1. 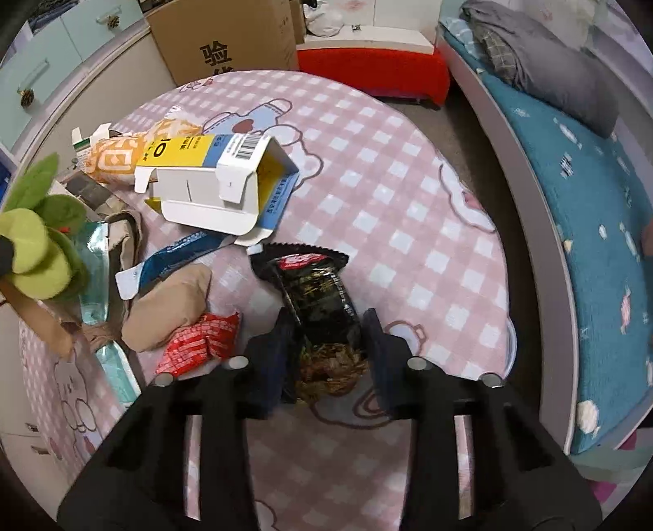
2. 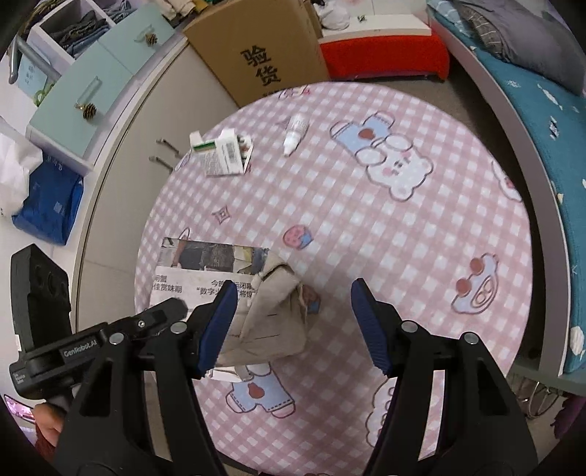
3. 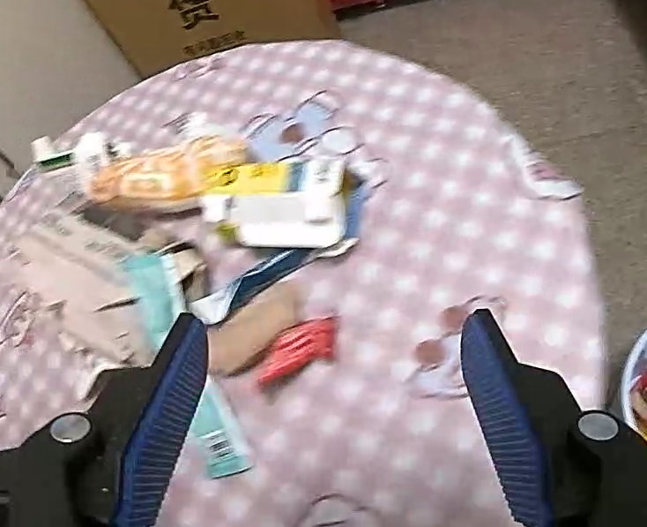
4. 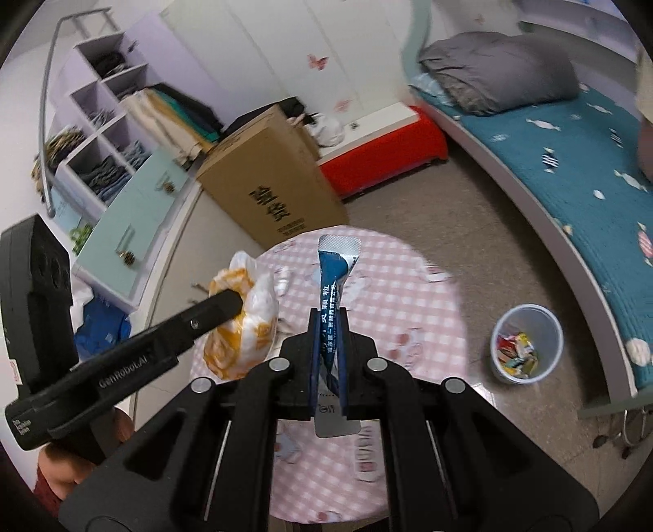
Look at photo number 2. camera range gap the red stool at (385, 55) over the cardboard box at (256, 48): 236 millimeters
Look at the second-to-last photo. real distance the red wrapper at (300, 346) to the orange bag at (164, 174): 167 millimeters
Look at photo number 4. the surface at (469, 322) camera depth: 889 millimeters
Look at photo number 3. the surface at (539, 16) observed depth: 1307 millimeters
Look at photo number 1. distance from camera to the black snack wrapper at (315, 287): 113 millimeters
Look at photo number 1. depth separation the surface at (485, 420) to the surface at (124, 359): 62 millimeters
